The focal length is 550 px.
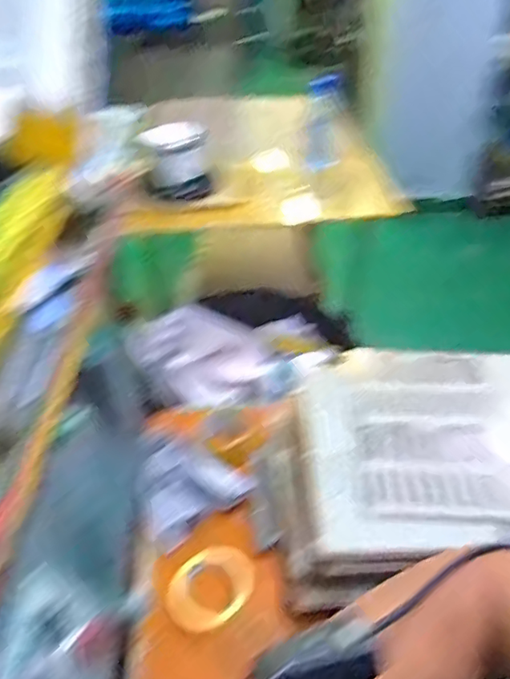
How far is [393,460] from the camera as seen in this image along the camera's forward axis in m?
0.75

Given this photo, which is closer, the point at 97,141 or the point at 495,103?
the point at 97,141

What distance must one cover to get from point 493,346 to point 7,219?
2366 mm

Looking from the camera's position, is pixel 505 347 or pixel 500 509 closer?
pixel 500 509

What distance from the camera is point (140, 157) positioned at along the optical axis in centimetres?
128.5

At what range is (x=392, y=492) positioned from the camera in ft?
2.30

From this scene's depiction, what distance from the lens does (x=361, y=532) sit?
25.51 inches

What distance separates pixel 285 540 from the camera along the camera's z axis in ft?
2.39

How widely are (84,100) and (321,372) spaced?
1011 mm

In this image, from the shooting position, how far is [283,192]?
1663 millimetres

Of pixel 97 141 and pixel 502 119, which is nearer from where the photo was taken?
pixel 97 141

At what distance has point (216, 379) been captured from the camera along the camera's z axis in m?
1.16

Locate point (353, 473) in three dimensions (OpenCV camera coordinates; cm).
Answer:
(13.2, 18.0, 73.3)

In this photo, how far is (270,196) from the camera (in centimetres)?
170.5

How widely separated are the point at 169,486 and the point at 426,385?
16.86 inches

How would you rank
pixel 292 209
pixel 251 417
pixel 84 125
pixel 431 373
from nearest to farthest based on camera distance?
pixel 431 373 → pixel 251 417 → pixel 84 125 → pixel 292 209

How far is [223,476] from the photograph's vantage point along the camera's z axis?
83.2cm

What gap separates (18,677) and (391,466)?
1.601 ft

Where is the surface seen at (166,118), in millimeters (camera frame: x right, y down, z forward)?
(-403, -1006, 2479)

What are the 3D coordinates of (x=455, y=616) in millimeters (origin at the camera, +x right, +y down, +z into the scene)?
(121, 167, 329)

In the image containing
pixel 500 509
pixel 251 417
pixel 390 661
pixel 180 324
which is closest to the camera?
pixel 390 661

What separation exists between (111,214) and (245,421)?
2.118 feet

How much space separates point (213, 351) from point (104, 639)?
26.35 inches
